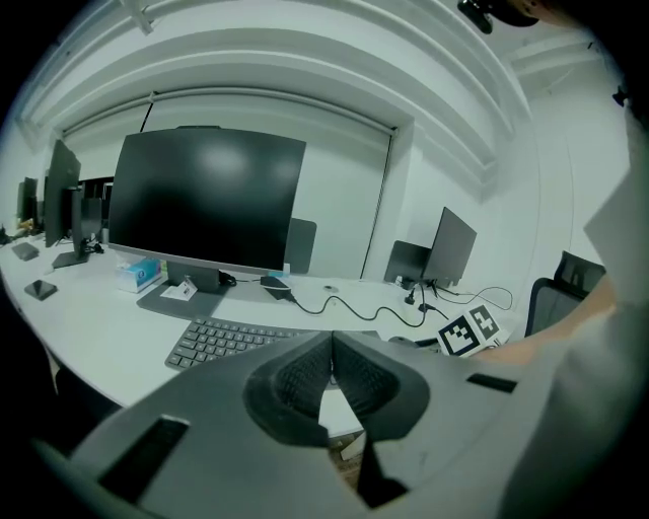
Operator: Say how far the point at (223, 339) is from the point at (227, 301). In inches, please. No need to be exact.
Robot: My estimate is 7 in.
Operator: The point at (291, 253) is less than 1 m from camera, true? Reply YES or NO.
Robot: YES
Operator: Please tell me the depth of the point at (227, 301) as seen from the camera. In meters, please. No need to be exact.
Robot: It's about 0.38 m away.
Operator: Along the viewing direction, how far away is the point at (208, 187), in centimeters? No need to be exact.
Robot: Roughly 26 cm.
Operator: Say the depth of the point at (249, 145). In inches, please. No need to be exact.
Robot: 11 in.
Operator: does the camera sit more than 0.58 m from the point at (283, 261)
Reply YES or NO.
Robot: NO
